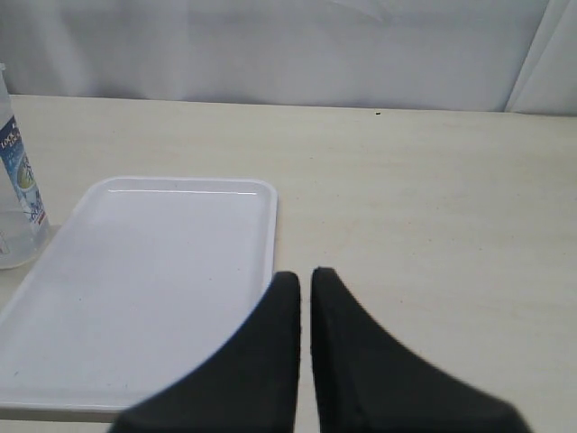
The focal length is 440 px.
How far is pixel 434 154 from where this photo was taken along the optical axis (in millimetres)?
573

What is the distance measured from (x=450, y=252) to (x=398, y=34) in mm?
348

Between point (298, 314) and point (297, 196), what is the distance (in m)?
0.392

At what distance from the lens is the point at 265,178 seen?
0.522 metres

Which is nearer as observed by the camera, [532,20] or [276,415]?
[276,415]

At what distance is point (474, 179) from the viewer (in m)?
0.523

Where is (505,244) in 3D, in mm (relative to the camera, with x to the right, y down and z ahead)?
(209, 43, 429)

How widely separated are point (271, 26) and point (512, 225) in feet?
1.353

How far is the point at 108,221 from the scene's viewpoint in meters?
0.448

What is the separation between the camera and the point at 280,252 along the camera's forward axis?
41.6 cm

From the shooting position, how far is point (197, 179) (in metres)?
0.491

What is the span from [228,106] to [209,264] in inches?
14.09

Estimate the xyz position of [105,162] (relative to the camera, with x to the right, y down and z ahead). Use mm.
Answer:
(-223, -44, 546)

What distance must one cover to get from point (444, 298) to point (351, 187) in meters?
0.176

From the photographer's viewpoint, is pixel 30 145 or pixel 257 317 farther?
pixel 30 145

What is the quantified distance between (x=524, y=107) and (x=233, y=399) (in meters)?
0.722

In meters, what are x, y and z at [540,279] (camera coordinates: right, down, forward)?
(0.221, 0.070, 0.392)

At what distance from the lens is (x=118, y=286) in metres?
0.377

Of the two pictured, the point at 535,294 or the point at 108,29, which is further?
the point at 108,29

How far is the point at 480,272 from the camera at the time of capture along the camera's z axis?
39.7 cm

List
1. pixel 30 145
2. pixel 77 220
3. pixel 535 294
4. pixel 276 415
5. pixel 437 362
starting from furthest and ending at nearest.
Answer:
pixel 30 145 > pixel 77 220 > pixel 535 294 > pixel 437 362 > pixel 276 415

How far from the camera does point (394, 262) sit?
0.406 metres

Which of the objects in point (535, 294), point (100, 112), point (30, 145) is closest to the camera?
point (535, 294)
